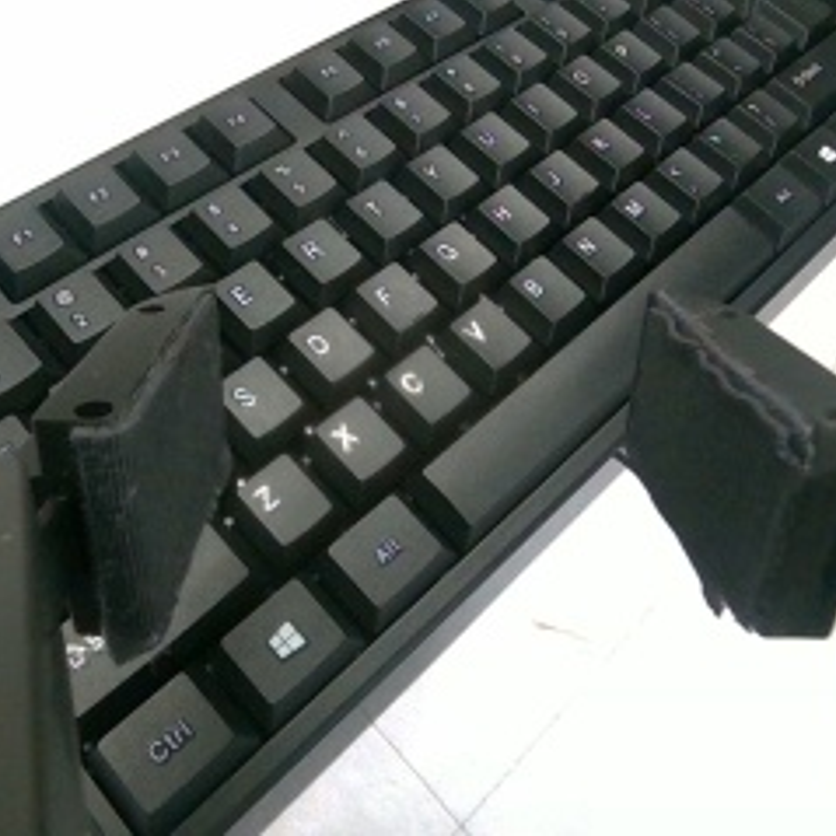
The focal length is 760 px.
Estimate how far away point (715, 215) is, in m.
0.193
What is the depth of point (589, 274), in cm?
17.3
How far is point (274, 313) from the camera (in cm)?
15.5
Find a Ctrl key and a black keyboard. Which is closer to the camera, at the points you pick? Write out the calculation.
Ctrl key: at (173, 750), depth: about 11.9 cm
Black keyboard: at (515, 162), depth: about 18.5 cm
Comparison: 11.9 < 18.5
Closer: Ctrl key
